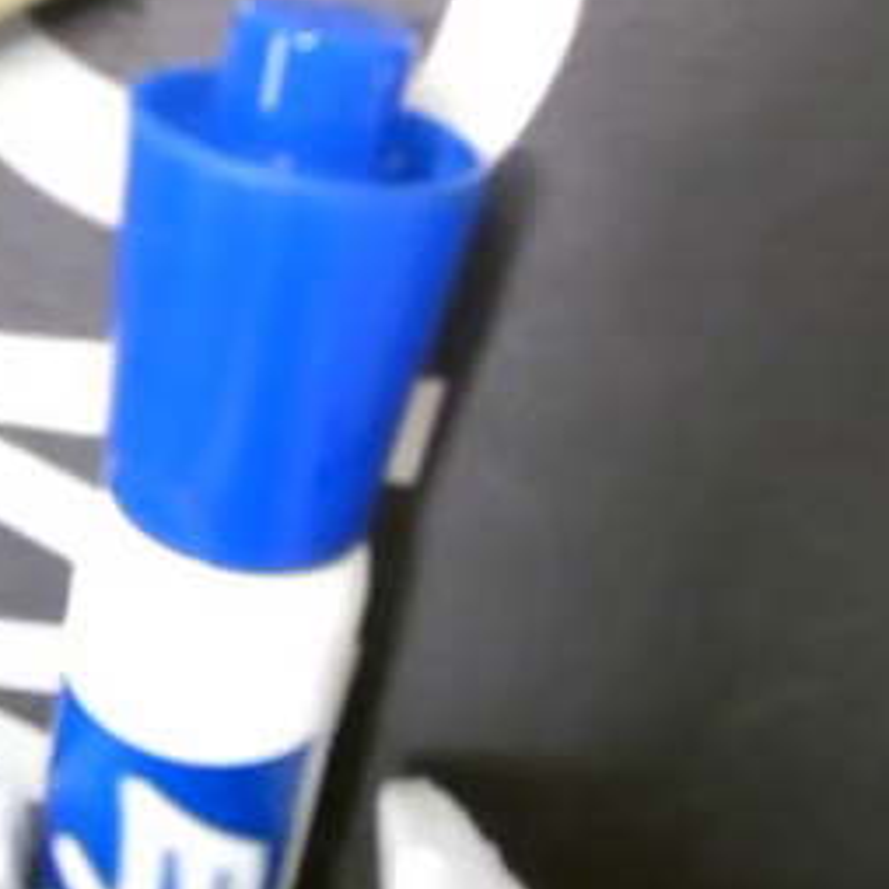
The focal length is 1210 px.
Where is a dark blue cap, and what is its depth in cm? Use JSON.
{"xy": [299, 215], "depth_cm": 5.3}
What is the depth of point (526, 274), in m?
0.071
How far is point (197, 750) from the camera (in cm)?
6.7
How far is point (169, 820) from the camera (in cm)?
6.9
